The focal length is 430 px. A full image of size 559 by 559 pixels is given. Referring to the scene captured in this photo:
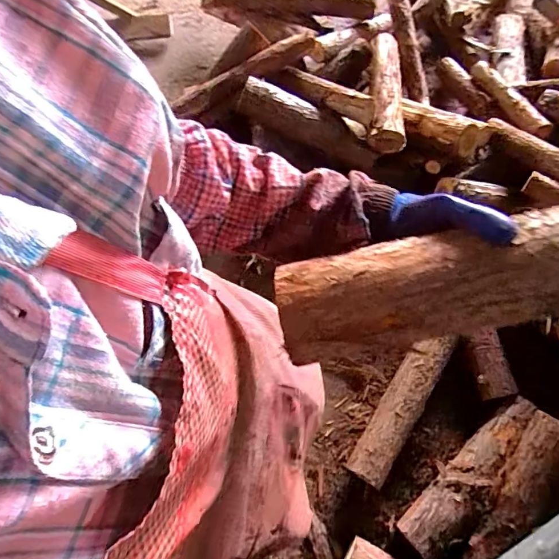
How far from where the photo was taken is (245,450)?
18.13 inches

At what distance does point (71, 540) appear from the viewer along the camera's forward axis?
225 mm

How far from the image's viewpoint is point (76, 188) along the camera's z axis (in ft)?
0.685

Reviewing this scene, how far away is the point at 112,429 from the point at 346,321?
194 mm

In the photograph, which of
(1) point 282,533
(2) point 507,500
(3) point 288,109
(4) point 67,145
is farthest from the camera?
(3) point 288,109

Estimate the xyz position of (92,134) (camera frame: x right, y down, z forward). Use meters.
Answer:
(-0.085, -0.068, 0.207)

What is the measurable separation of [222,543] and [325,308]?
26.2 centimetres

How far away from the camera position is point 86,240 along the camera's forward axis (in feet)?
0.716

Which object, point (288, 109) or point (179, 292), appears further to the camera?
point (288, 109)

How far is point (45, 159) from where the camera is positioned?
19.6cm

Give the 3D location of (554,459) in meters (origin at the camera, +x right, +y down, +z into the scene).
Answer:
(0.698, 0.453, 1.058)

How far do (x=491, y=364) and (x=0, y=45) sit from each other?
135.9 centimetres

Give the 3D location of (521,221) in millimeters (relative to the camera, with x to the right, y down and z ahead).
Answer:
(207, -50, 351)

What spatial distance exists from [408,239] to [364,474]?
0.988m

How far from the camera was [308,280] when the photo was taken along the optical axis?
0.368 m

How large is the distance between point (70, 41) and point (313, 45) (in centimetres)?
158.6

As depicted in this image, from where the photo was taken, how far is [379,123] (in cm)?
137.7

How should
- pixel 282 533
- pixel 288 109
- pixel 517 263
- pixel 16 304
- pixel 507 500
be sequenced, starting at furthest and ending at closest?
1. pixel 288 109
2. pixel 507 500
3. pixel 282 533
4. pixel 517 263
5. pixel 16 304

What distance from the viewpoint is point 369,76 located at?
5.456 feet

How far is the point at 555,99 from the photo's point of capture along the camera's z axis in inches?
53.71

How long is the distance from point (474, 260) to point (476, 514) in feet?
3.447

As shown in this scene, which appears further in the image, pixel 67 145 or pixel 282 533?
pixel 282 533

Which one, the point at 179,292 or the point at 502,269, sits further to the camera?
the point at 502,269
